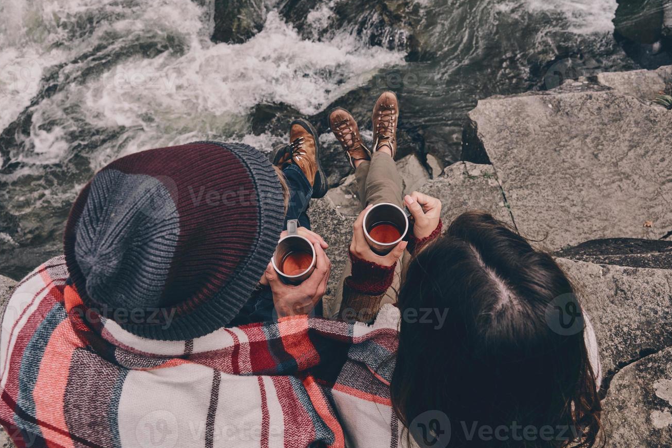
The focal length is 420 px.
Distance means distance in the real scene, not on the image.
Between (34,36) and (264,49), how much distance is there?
260 centimetres

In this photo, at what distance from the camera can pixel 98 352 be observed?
1.37m

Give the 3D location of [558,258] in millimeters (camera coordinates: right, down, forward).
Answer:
(1196, 187, 2300)

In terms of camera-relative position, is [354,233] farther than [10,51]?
No

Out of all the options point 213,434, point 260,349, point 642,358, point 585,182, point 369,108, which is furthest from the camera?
point 369,108

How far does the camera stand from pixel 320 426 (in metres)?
1.47

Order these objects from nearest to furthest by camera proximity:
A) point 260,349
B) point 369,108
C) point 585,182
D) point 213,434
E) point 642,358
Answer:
point 213,434 → point 260,349 → point 642,358 → point 585,182 → point 369,108

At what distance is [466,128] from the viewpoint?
333 cm

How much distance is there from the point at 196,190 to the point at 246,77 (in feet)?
11.3

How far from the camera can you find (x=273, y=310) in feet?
6.66

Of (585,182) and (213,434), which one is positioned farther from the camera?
(585,182)

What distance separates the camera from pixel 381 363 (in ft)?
5.15

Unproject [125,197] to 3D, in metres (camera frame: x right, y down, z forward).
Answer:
(-0.59, -0.08, 1.18)

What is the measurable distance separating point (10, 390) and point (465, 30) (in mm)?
4756

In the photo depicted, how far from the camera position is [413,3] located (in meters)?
4.50

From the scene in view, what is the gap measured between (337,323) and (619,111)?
274 centimetres

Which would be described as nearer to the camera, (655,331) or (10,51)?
(655,331)

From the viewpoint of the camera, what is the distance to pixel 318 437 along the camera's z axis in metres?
1.44

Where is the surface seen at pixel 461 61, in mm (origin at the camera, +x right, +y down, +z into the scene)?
(1310, -1696, 4394)

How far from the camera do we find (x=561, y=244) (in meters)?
2.66

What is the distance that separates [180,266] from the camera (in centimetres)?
124

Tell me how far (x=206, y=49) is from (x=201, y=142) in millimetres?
3530

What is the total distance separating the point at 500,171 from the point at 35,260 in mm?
4251
